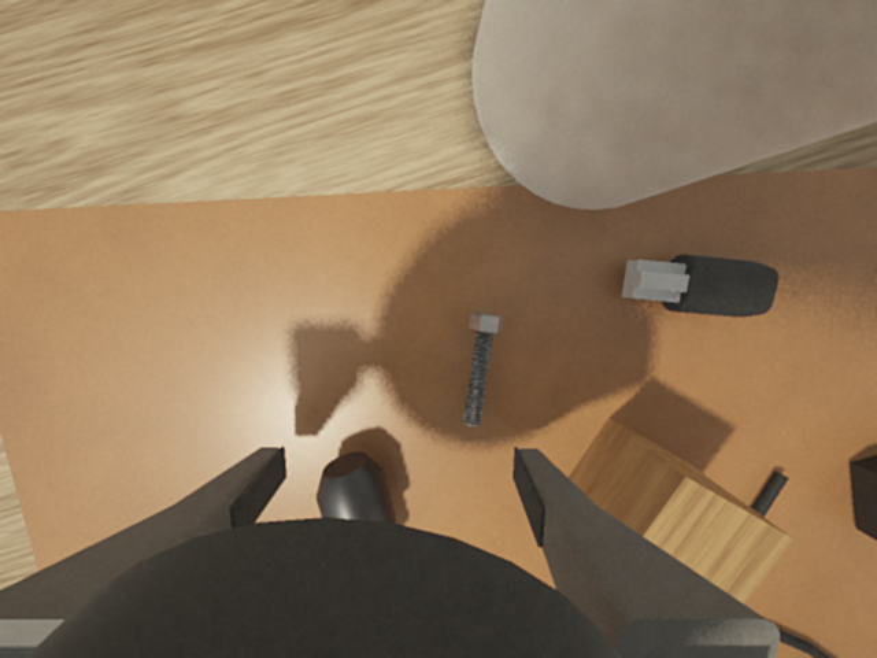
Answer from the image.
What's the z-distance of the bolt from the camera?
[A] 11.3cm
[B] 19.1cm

[A]

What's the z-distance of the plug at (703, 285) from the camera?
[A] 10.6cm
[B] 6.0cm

[A]

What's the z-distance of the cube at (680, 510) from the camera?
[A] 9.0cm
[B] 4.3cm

[A]

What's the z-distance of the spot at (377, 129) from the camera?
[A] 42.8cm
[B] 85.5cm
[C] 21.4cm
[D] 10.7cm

[D]

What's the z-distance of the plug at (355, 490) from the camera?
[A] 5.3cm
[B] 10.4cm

[B]

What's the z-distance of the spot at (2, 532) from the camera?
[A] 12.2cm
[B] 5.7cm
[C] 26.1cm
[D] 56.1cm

[A]

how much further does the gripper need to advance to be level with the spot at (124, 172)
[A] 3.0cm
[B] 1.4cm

[B]

